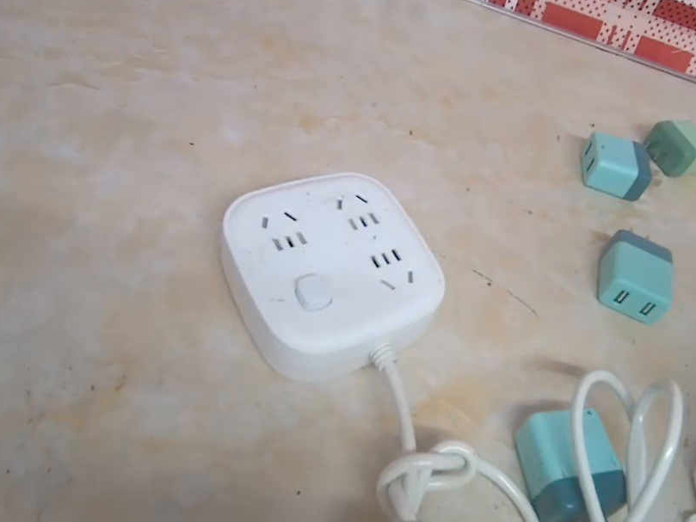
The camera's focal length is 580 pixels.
What depth would a depth sensor at the camera report for the spot at pixel (293, 153)? -> 38.0 cm.
Where along the depth axis is the spot at pixel (171, 273), counting from the camera? -> 31.1 cm.
Out of the spot at pixel (643, 3) and the spot at pixel (594, 173), which one is the farther away? -> The spot at pixel (643, 3).
